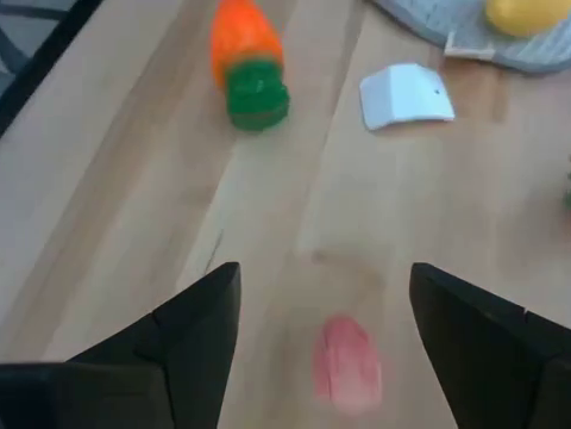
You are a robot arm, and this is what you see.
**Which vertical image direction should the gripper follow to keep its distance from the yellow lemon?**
down

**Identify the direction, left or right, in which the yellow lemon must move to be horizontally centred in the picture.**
left

